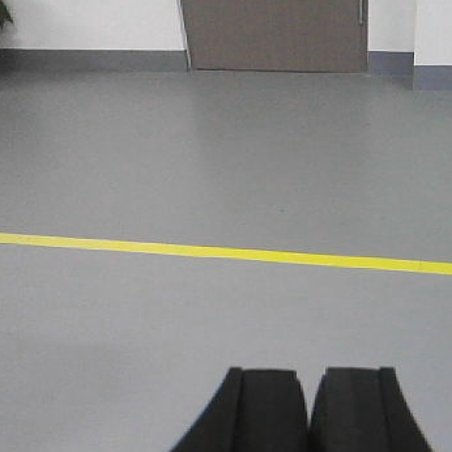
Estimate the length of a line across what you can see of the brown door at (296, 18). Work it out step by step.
Actual span ≈ 91.5 cm
Edge pixels: (183, 18), (366, 18)
Span in the image = 366 − 183 = 183 px
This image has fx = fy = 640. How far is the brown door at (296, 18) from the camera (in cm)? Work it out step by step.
Depth = focal length × actual span / span in the image = 640 × 91.5 / 183 = 320.0 cm
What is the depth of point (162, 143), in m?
2.565
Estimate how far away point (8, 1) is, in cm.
337.3
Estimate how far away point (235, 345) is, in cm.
149.2
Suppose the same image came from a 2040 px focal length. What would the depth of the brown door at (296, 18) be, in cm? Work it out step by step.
Depth = focal length × actual span / span in the image = 2040 × 91.5 / 183 = 1020.0 cm
